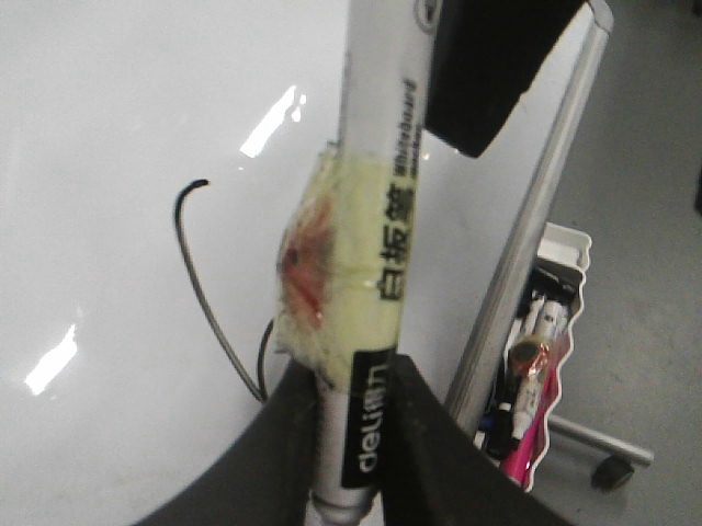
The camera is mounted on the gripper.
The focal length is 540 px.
Estimate how far from the lens the point at [652, 443] is.
A) 103 centimeters B) 191 centimeters
A) 103 centimeters
I'm wondering how far the point at [670, 246] is from the point at [64, 413].
A) 290 centimeters B) 68 centimeters C) 141 centimeters
C) 141 centimeters
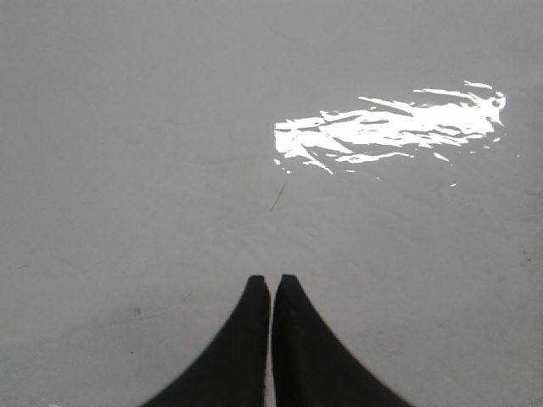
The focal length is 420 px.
Estimate how far from the lens the point at [461, 136] is.
A) 38 centimeters B) 23 centimeters
B) 23 centimeters
I'm wondering how far the point at [525, 24] is from the point at [394, 223].
A) 22 centimeters B) 11 centimeters C) 15 centimeters D) 7 centimeters
C) 15 centimeters
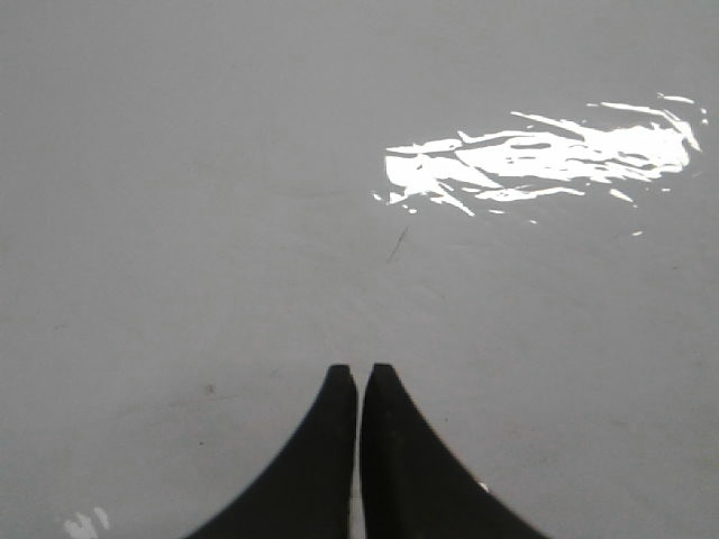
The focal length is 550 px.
Estimate how far from the lens the point at [117, 414] is.
A) 87 centimeters B) 42 centimeters C) 20 centimeters
C) 20 centimeters
I'm wondering how far the point at [540, 485] is from the point at [424, 180].
A) 24 centimeters B) 17 centimeters C) 12 centimeters D) 33 centimeters
C) 12 centimeters
